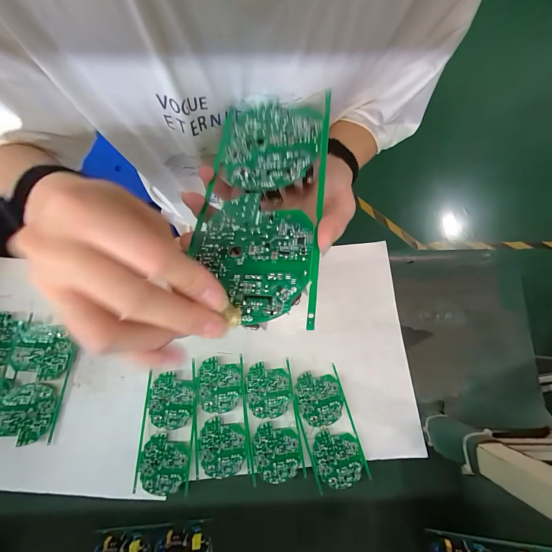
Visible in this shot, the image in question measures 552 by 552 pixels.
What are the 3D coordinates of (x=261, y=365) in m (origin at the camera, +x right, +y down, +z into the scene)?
(-0.026, 0.172, 0.505)

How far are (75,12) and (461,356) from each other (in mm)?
701

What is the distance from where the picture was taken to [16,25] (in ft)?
0.592

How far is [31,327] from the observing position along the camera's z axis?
0.495 metres

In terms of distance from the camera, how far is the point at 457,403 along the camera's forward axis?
50.2 centimetres

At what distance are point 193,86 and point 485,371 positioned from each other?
0.663 m

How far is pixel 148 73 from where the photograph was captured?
0.206 metres

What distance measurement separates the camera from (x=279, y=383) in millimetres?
496

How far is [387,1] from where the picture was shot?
192 mm

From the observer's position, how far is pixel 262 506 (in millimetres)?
477

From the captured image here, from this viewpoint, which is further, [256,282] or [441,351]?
[441,351]

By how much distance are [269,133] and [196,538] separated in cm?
63.8

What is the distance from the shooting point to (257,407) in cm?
49.0

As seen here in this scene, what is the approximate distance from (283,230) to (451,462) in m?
0.559

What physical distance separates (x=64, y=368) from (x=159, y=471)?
261 mm

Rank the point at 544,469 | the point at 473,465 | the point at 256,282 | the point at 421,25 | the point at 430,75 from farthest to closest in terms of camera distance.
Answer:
the point at 473,465 > the point at 544,469 > the point at 430,75 > the point at 421,25 > the point at 256,282

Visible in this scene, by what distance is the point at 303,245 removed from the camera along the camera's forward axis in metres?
0.175

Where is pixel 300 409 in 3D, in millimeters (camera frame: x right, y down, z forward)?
(46, 248, 490)

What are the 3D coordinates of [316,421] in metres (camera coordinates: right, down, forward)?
(0.075, 0.267, 0.485)

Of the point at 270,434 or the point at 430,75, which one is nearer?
the point at 430,75

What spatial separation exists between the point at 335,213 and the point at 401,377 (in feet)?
1.484

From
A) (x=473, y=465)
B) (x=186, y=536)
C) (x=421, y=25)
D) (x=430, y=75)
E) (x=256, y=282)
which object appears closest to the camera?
(x=256, y=282)
